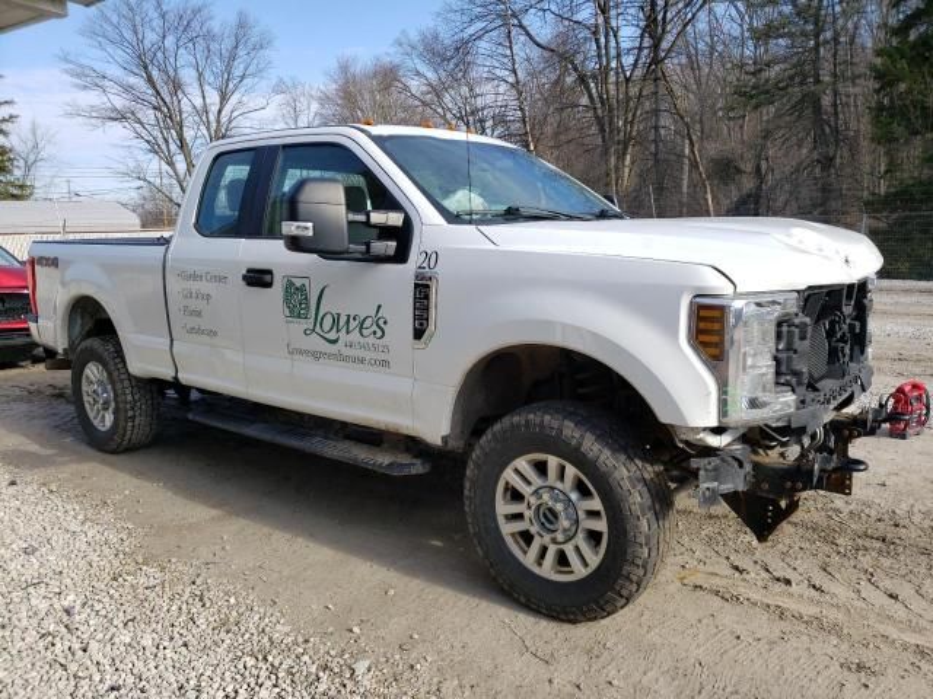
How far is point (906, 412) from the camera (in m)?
3.86
